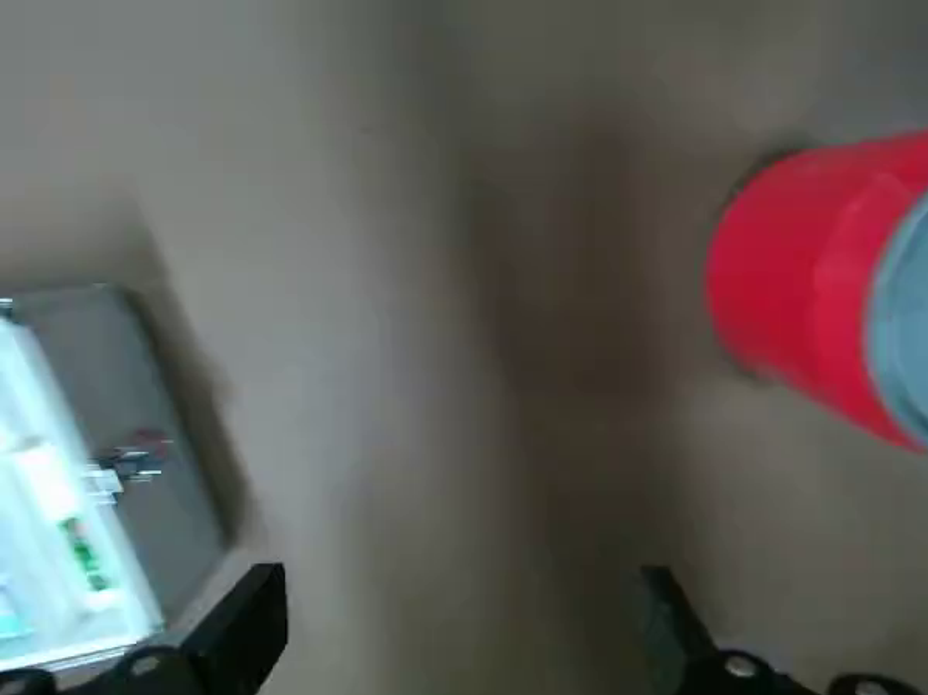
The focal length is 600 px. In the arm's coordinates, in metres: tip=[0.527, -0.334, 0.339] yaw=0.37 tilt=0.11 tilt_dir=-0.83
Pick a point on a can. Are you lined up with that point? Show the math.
Can: pixel (848, 263)
Spot straight below the gripper: (478, 346)
Error right in the picture: about 0.188 m
Error up in the picture: about 0.072 m
Picture right, in the arm's axes = (cos(yaw), sin(yaw)) = (cos(0.37), sin(0.37)) = (0.932, 0.362)
Picture up, in the arm's axes = (-sin(yaw), cos(yaw)) = (-0.362, 0.932)
Move = error right * picture right + error up * picture up = 0.188 * (0.932, 0.362) + 0.072 * (-0.362, 0.932) = (0.149, 0.135) m
Goal = tip + move = (0.527, -0.334) + (0.149, 0.135) = (0.676, -0.199) m
Distance to move = sqrt(0.149^2 + 0.135^2) = 0.201 m
Lined up (within 0.02 m)? 0.201 >= 0.02, so no
